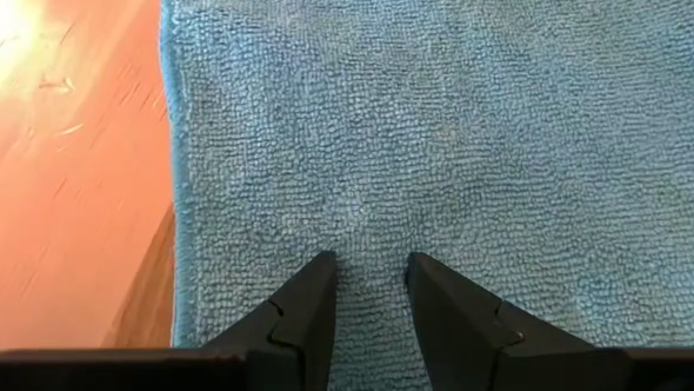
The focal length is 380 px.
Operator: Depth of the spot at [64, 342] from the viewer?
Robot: 9.8 centimetres.
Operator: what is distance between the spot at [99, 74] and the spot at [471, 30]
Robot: 12.4 centimetres.
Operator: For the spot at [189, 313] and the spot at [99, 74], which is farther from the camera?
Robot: The spot at [99, 74].
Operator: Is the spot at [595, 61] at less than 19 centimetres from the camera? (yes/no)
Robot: Yes.
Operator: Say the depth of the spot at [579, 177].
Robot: 11.7 centimetres.
